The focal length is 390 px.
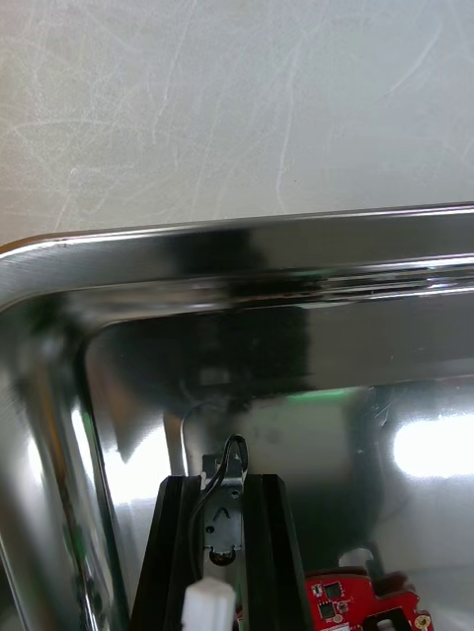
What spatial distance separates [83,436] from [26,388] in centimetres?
2.7

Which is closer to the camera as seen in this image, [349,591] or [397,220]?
[397,220]

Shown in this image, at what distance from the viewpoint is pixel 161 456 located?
0.131 m

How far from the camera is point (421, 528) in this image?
14.7 cm

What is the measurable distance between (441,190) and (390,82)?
0.113ft

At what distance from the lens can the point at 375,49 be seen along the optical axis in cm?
10.3

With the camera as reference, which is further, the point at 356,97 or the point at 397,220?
the point at 356,97

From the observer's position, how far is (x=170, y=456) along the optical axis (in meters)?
0.131

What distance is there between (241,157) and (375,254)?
0.048 metres

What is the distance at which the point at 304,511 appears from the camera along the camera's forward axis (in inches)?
5.54

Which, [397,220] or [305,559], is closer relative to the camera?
[397,220]

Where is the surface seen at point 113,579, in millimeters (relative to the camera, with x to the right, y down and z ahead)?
(-42, 101, 141)

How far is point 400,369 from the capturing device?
12.8cm

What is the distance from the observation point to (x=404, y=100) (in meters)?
0.107

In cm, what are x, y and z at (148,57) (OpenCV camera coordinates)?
(-2.1, -6.5, 10.1)

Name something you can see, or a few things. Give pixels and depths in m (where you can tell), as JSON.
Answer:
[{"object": "thin black cable", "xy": [243, 455]}, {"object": "shiny metal tray", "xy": [296, 256], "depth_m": 0.085}]

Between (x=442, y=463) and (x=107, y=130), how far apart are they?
0.513 feet

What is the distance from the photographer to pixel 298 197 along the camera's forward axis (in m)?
0.112
